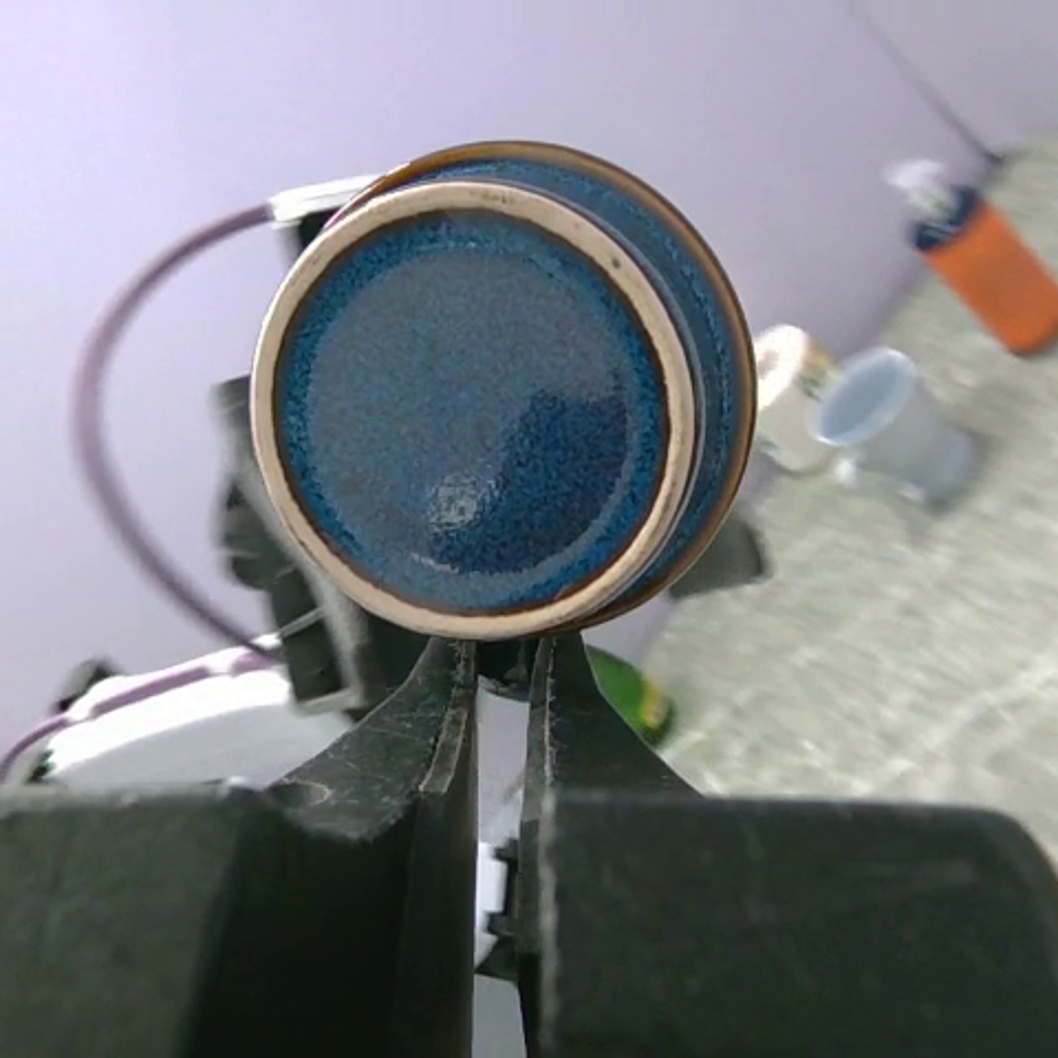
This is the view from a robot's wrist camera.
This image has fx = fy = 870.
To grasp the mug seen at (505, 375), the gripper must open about 0.061 meters.
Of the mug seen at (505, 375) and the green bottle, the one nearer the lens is the mug.
